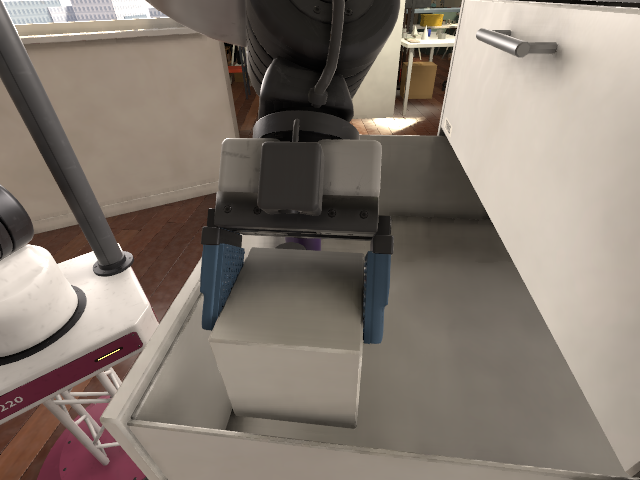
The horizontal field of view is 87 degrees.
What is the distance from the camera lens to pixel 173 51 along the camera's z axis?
6.618 ft

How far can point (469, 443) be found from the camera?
0.37 metres

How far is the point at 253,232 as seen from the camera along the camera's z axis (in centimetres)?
22.5

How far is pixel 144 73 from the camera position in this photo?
2011 mm

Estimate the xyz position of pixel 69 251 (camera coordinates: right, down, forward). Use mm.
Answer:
(-1514, 70, 2033)

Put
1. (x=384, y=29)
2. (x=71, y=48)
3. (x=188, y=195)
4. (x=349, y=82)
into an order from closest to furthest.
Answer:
1. (x=384, y=29)
2. (x=349, y=82)
3. (x=71, y=48)
4. (x=188, y=195)

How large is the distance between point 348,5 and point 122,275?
2.646 ft

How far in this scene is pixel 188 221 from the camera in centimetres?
227.4

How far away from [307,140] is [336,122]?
2.0 cm

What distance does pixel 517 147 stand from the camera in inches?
12.31

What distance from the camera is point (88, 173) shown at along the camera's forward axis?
2.15m

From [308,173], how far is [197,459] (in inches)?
8.46

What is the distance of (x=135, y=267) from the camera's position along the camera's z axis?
189.8 centimetres

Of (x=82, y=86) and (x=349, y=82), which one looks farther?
(x=82, y=86)

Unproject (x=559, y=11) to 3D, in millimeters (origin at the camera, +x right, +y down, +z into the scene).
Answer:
(182, -173, 255)

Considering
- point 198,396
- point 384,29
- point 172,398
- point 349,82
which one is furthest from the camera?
point 198,396

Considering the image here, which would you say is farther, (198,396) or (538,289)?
(198,396)

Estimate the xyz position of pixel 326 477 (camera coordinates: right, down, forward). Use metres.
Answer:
(0.004, 0.161, 0.228)

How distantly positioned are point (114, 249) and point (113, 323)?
0.647 ft

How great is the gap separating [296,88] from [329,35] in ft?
0.10

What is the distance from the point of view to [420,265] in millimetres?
606

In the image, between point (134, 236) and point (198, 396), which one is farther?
point (134, 236)
